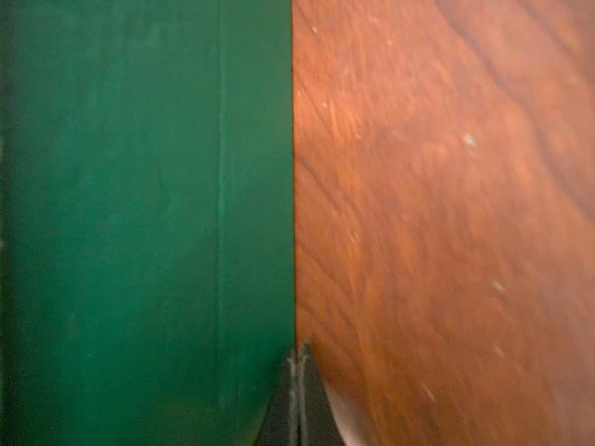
Q: Using depth, how far is point 422,206 from point 520,246?
A: about 0.025 meters
Q: What's the spatial distance between point 546,168 and point 476,261?
A: about 0.027 meters
Q: How far is point 277,233 beyond point 476,261 as seen from the camera?
A: about 0.026 meters
